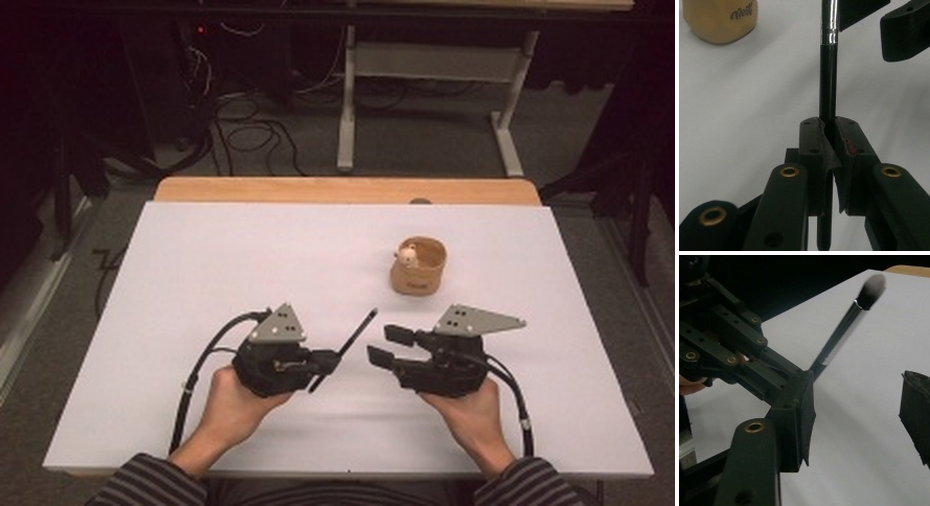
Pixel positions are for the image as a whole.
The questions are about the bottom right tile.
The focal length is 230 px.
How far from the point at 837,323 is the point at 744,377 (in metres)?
0.285

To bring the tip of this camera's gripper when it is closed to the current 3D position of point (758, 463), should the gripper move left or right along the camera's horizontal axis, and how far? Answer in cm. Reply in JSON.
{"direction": "left", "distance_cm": 3.7}

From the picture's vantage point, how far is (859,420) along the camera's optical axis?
227 mm

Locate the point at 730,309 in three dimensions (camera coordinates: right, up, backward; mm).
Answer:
(-56, 54, -185)

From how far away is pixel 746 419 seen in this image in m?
0.290

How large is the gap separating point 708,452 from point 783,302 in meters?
0.830

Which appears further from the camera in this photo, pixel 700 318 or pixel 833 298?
pixel 833 298

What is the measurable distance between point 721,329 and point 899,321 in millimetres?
271

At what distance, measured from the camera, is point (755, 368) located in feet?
0.490

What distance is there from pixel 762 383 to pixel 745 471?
0.095 metres

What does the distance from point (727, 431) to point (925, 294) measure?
38.7 cm

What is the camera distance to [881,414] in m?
0.222

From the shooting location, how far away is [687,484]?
6.9 centimetres

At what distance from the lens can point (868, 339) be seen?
13.11 inches

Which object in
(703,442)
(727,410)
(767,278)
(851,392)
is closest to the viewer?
(851,392)

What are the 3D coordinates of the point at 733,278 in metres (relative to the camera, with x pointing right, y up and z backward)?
(-0.261, 0.384, -0.900)

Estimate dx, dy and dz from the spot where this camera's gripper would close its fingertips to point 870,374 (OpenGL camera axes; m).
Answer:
(0.056, 0.014, -0.162)

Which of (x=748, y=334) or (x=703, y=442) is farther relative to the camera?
(x=703, y=442)

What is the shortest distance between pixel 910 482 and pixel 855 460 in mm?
49

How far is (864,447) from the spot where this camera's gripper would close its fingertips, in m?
0.111

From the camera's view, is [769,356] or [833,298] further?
[833,298]

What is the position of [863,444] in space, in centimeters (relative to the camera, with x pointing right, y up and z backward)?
(5.5, -6.0, -20.5)

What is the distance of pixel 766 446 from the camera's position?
0.212ft

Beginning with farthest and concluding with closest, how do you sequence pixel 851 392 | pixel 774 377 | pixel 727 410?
pixel 727 410 → pixel 851 392 → pixel 774 377

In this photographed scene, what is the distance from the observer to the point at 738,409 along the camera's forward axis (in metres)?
0.311

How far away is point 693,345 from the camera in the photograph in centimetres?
15.5

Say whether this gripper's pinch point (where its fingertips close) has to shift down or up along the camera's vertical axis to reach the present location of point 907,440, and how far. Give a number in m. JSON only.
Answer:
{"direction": "down", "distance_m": 0.047}
